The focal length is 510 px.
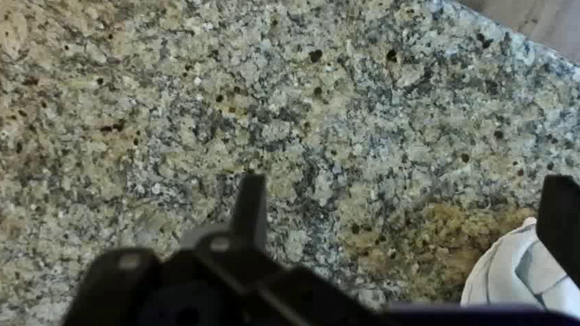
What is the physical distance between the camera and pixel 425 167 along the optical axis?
0.43 metres

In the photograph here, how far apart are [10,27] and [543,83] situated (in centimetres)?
46.6

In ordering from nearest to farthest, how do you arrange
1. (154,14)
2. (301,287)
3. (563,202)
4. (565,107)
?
(301,287), (563,202), (565,107), (154,14)

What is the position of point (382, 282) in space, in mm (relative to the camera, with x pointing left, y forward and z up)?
(-85, 466, -108)

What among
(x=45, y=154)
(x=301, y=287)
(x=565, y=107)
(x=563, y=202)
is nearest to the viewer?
(x=301, y=287)

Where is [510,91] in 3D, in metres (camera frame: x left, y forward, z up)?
(-0.175, 0.395, 0.057)

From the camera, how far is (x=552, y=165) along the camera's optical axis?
1.330ft

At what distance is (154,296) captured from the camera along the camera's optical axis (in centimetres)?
10.7

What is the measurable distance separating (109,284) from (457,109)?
0.36 m

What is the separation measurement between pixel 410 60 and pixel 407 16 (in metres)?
0.03

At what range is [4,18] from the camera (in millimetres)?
467

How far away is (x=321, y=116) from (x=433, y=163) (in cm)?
10.3

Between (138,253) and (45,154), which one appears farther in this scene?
(45,154)

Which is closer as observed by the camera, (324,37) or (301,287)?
(301,287)

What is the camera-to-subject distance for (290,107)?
43.6 centimetres

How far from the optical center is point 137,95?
1.514 feet

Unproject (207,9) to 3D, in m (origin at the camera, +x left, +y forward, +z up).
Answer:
(0.070, 0.426, 0.131)

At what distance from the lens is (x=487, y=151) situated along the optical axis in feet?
1.35

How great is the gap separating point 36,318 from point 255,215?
0.53m

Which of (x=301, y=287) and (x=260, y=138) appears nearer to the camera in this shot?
(x=301, y=287)

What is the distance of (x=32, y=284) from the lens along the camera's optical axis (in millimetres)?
547

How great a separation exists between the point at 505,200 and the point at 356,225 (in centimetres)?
12.9

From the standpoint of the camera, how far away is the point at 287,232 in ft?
1.54
